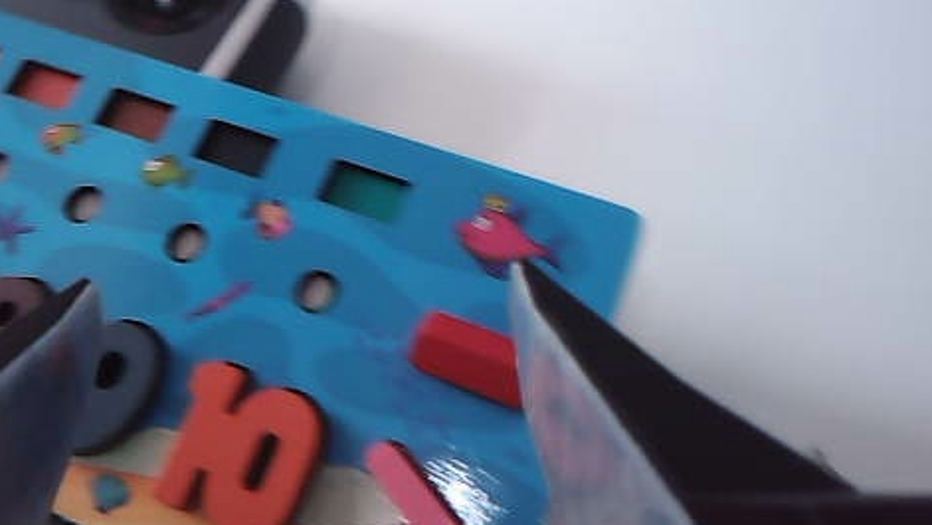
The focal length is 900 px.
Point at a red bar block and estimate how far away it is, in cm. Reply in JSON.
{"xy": [460, 351], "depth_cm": 22.5}
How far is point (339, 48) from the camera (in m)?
0.399
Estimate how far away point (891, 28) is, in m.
0.376
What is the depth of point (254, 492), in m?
0.225
